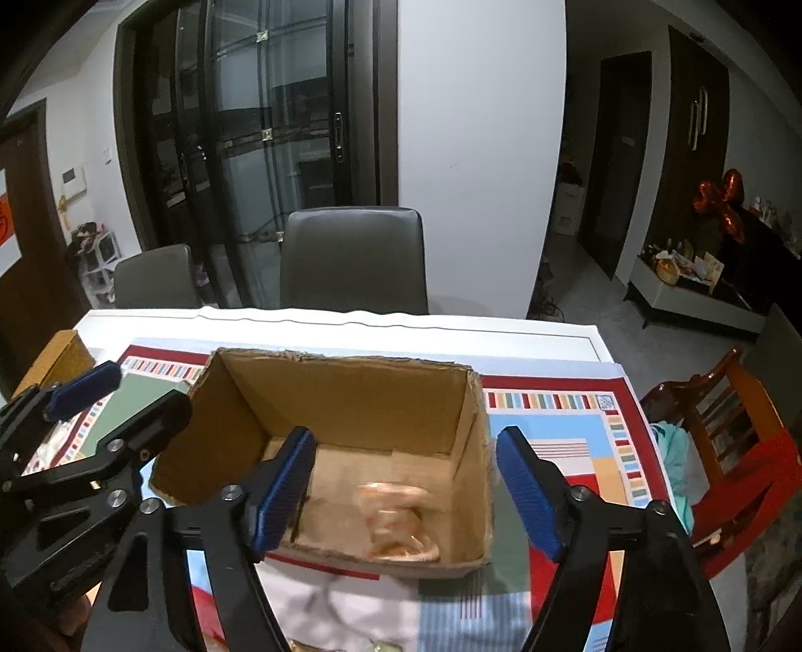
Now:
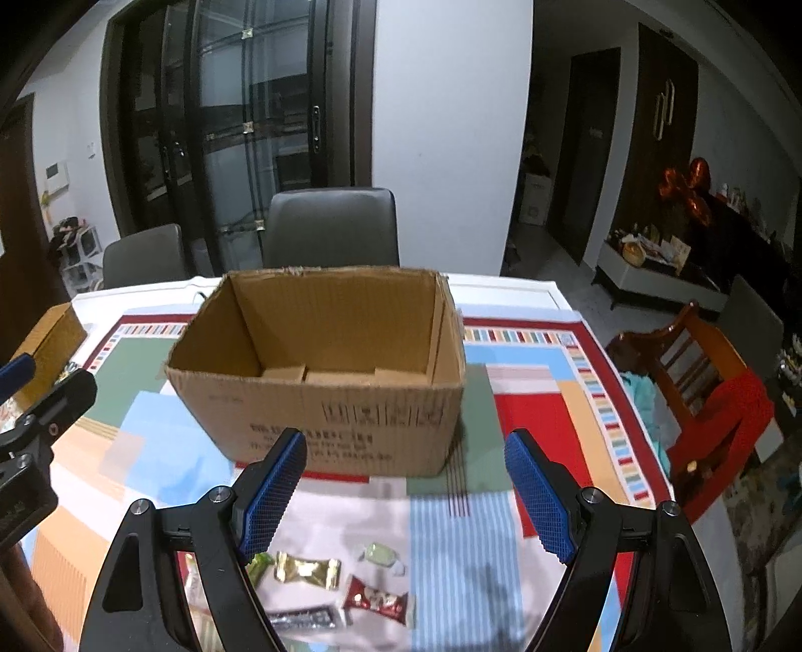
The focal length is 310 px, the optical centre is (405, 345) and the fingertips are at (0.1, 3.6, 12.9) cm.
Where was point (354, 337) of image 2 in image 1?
[368, 421]
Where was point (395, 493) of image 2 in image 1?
[406, 593]
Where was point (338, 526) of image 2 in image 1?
[345, 620]
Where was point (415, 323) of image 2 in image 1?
[439, 412]
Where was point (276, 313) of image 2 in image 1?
[278, 390]
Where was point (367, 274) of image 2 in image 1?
[379, 365]
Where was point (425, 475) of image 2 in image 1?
[440, 578]
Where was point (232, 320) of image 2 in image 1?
[228, 394]
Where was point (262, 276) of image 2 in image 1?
[255, 356]
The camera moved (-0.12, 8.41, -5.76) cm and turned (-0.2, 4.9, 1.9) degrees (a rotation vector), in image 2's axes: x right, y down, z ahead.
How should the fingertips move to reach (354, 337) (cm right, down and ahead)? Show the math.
Same point in image 1: (368, 421)
Lens distortion: small
With the camera's turn undone = (368, 421) rotated by (0.2, -4.9, -1.9) degrees = (343, 423)
Parallax in y = 423 - 337 = 86 px
Pixels from centre = 423 - 345 = 78 px
Depth = (focal length * move down - pixels from centre * move ahead) / parallax = (310 * 8.41 - 78 * (-5.76)) / 86 = (2607.1 - (-449.28)) / 86 = 3056.38 / 86 = 35.5 cm
Right of the camera ~ -6.0 cm
Down from the camera ~ -0.8 cm
From the fingertips = (right, down, depth) - fingertips = (-6.0, -0.8, 35.5) - (0.1, 3.6, 12.9) = (-6.1, -4.4, 22.6) cm
Would closing now pinch that exact spot? no
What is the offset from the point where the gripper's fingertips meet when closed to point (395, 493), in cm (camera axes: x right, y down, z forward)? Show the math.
Same point in image 1: (406, 593)
Lens distortion: too large to triangulate
Depth by eye ~ 27.8 cm
Right of the camera ~ -1.0 cm
Down from the camera ~ 14.5 cm
From the fingertips = (right, down, depth) - fingertips = (-1.0, 14.5, 27.8) - (0.1, 3.6, 12.9) = (-1.1, 10.9, 14.9) cm
Would closing now pinch that exact spot? no
